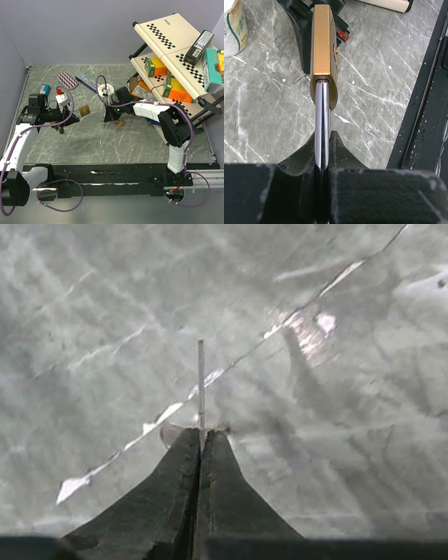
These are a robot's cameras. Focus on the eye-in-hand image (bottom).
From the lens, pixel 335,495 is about 7 in away.
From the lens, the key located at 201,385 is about 8 in away.
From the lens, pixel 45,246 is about 9 in away.
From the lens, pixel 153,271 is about 8 in away.
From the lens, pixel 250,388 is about 8 in away.
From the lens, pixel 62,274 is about 9 in away.
